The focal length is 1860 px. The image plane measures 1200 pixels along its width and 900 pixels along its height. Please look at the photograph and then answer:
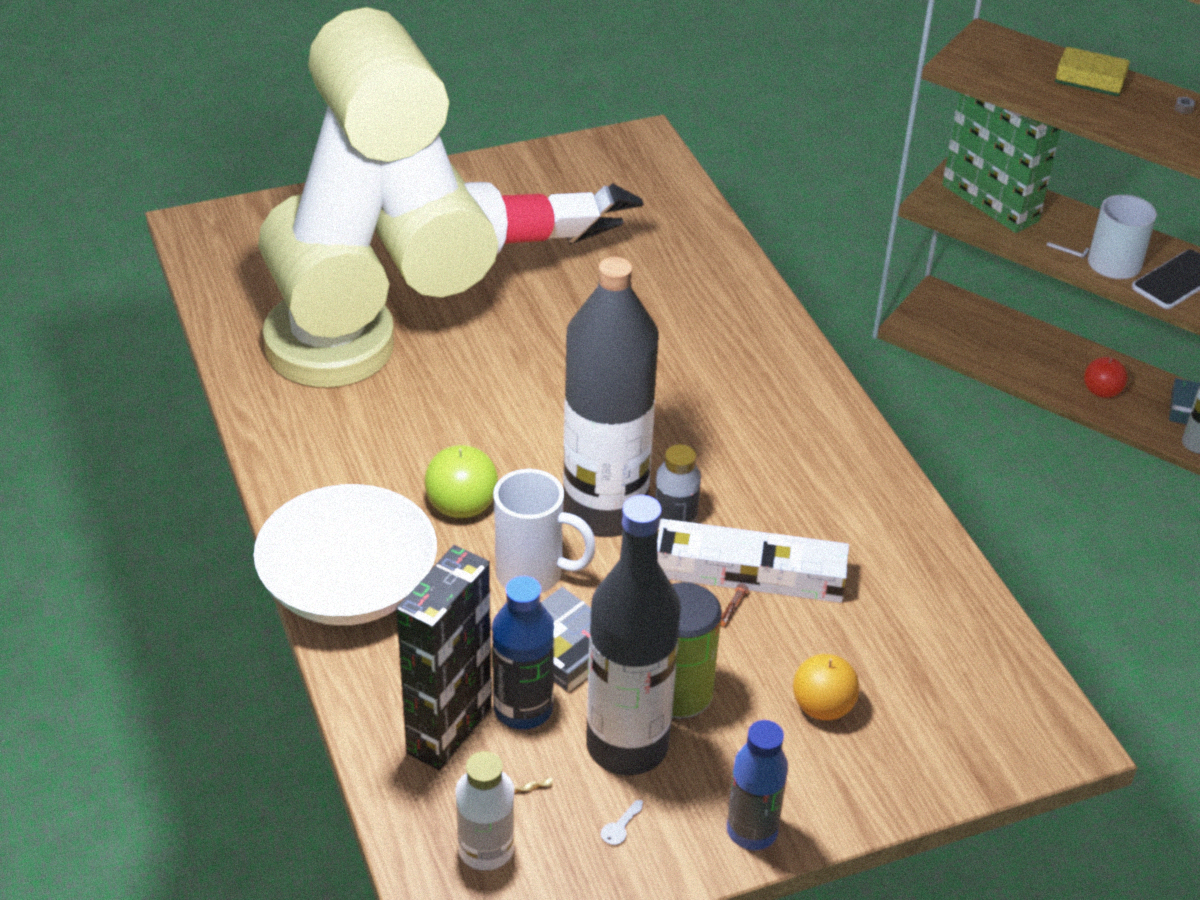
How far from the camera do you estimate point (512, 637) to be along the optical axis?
1623mm

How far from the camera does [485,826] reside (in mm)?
1546

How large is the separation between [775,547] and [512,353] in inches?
16.89

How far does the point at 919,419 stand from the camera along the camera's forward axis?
10.226 feet

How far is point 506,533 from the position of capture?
1773 mm

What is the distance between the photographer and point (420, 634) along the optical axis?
1.55 meters

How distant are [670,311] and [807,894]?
2.676 feet

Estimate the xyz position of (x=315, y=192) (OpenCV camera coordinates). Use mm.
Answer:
(-295, -267, 1926)

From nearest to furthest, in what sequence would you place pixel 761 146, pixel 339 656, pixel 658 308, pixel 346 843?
pixel 339 656 → pixel 658 308 → pixel 346 843 → pixel 761 146

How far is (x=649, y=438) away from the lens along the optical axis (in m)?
1.82

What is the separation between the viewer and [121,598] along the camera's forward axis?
9.096ft

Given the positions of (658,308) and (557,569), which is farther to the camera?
(658,308)

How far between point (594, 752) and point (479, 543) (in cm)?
29.4

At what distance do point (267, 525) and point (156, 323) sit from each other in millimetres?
1534

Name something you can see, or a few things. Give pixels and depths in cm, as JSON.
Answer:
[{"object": "mug", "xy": [534, 529], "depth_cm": 176.0}]

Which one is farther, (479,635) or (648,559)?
(479,635)

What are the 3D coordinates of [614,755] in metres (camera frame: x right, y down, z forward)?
(0.013, 0.272, 1.650)

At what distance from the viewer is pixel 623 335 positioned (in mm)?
1718
